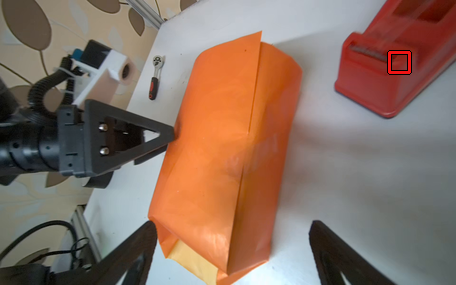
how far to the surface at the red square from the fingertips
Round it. Approximately 15 cm
